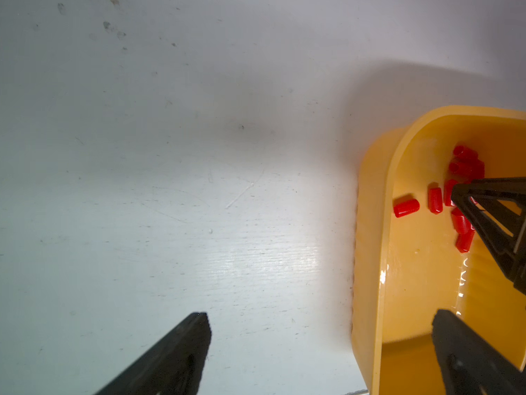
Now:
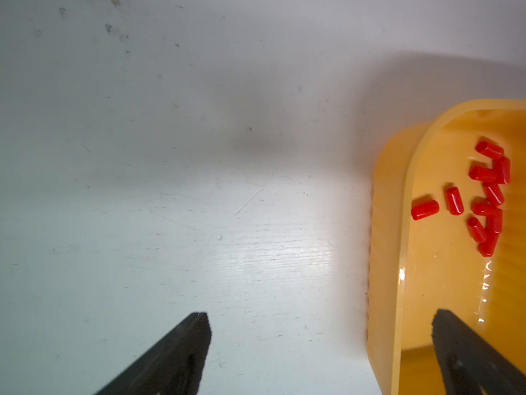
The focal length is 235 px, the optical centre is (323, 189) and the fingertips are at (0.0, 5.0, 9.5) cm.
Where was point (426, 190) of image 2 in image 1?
[408, 189]
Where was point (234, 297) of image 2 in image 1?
[223, 290]
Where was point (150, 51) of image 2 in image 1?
[147, 49]
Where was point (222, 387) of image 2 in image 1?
[209, 380]
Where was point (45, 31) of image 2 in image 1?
[44, 27]
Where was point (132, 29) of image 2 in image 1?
[129, 27]
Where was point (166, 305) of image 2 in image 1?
[154, 298]
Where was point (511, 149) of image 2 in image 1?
[484, 154]
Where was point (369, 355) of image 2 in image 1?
[353, 348]
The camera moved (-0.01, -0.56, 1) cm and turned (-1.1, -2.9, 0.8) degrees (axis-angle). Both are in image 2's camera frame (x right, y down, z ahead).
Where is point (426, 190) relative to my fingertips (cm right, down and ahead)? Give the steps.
In image 1: (408, 189)
Lens distortion: small
Without the rotation = (408, 189) rotated by (1.1, 2.9, -0.8) degrees = (422, 183)
Shift in y = 183 - 190 = -7 px, too small to triangulate
Depth ≈ 20.8 cm
Right of the camera = (x - centre x) · depth / focal length = (426 - 323) · 20.8 / 235 = 9.1 cm
Down from the camera = (y - centre y) · depth / focal length = (190 - 189) · 20.8 / 235 = 0.1 cm
Offset = (right, down, depth) - fingertips = (9.1, 0.1, 20.8) - (0.0, 5.0, 9.5) = (9.1, -4.9, 11.3) cm
Between the fingers? no
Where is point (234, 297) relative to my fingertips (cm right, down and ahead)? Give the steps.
In image 1: (223, 290)
Lens distortion: small
Without the rotation = (223, 290) rotated by (1.1, 2.9, -0.8) degrees = (239, 284)
Shift in y = 284 - 297 = -13 px
Pixels from centre = 284 - 189 = 95 px
Depth = (focal length · move down - pixels from centre · move ahead) / shift = (235 · (-0.56) - 95 · 1) / (-13) = (-131.6 - 95) / (-13) = -226.6 / (-13) = 17.4 cm
Right of the camera ≈ -6.7 cm
Down from the camera ≈ 7.5 cm
Offset = (right, down, depth) - fingertips = (-6.7, 7.5, 17.4) - (0.0, 5.0, 9.5) = (-6.7, 2.5, 7.9) cm
Between the fingers? no
